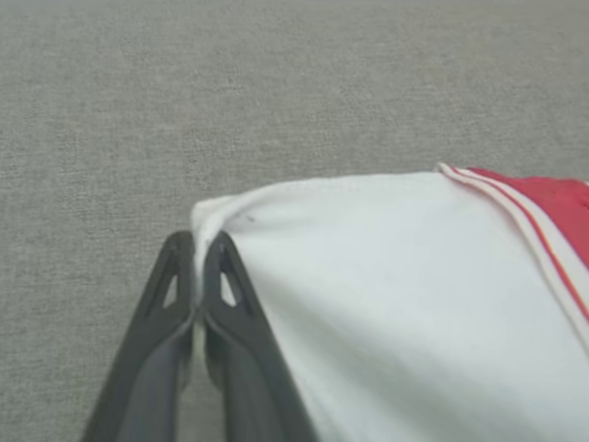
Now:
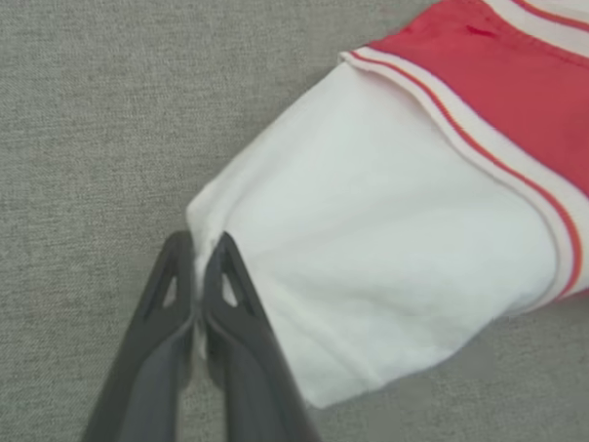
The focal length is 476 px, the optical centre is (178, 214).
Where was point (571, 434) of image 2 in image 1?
out of view
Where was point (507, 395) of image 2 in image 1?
out of view
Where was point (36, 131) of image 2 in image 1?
[76, 381]
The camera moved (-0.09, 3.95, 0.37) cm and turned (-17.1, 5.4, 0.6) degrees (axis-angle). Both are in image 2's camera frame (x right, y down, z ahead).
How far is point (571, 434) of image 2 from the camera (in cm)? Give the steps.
Match in image 1: out of view, so can't triangulate
Depth ≈ 17.9 cm
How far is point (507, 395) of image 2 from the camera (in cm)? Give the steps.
Match in image 1: out of view, so can't triangulate
Depth ≈ 17.7 cm
